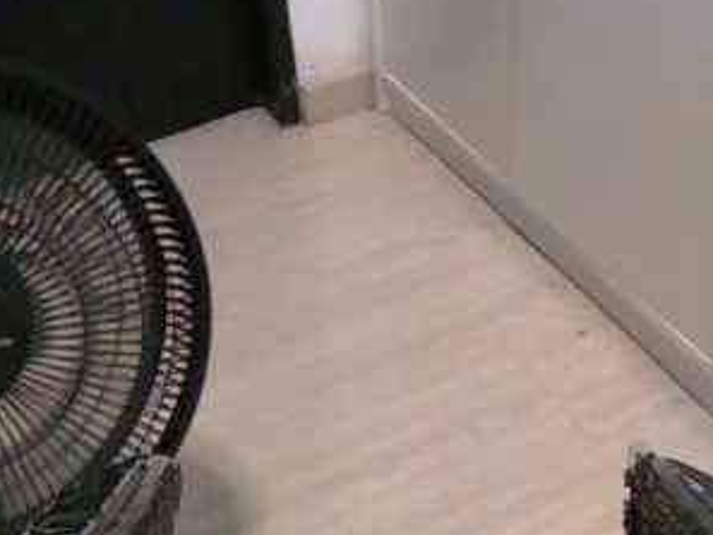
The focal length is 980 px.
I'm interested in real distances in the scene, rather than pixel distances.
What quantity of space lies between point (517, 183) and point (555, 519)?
456 mm

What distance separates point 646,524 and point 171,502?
5.3 centimetres

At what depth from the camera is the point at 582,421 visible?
3.462ft

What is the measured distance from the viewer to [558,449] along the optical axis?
1.029 m

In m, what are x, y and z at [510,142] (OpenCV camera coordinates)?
(0.187, -0.152, 1.232)

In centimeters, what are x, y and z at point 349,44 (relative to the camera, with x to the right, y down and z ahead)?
(-1.3, -33.7, 150.1)

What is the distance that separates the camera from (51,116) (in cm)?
58.3

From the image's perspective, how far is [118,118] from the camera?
607 mm

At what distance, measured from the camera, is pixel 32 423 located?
0.620 metres

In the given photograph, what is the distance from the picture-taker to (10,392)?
1.985 feet

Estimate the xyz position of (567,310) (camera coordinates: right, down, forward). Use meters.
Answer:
(0.250, 0.053, 1.188)

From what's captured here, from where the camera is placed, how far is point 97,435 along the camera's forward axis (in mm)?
646

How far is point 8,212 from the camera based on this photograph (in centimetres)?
57.7

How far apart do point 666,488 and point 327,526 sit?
3.021 ft

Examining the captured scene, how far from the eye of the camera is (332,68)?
4.972 ft
